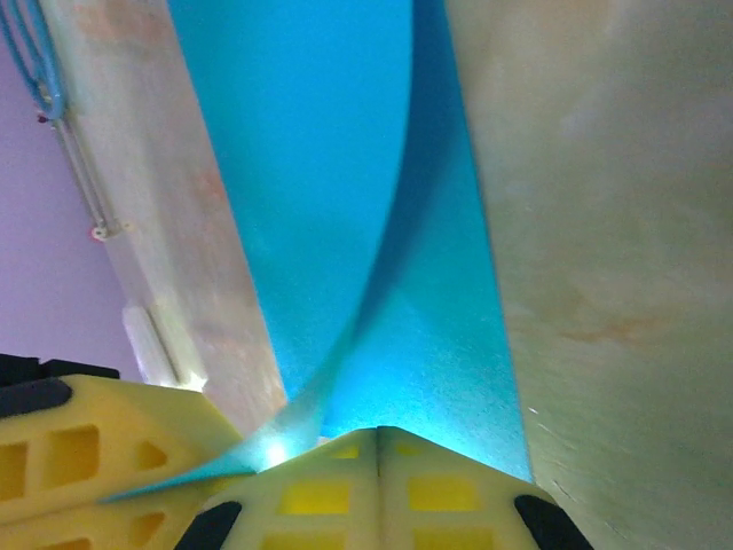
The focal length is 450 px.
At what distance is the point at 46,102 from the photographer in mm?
449

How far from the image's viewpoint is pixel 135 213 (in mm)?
317

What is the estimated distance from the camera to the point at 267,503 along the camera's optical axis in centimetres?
6.4

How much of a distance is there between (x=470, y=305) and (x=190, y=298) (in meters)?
0.225

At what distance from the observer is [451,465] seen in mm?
73

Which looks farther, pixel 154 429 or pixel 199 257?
pixel 199 257

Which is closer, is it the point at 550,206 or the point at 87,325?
the point at 550,206

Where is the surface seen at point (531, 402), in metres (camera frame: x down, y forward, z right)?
(0.022, 0.077, 0.028)

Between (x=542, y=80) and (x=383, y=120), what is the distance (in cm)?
3.1

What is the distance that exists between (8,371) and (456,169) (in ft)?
0.461

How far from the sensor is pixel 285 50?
0.320 feet

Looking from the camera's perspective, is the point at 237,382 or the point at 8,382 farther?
the point at 237,382

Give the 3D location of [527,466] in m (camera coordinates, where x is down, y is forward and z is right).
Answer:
(0.036, 0.083, 0.030)

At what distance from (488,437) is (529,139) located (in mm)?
58

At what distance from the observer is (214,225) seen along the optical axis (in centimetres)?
18.1

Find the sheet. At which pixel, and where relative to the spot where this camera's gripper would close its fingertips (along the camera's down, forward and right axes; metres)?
(343, 173), offset (-0.058, 0.003, -0.007)

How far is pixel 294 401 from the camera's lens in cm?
17.5

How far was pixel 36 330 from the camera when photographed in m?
0.597
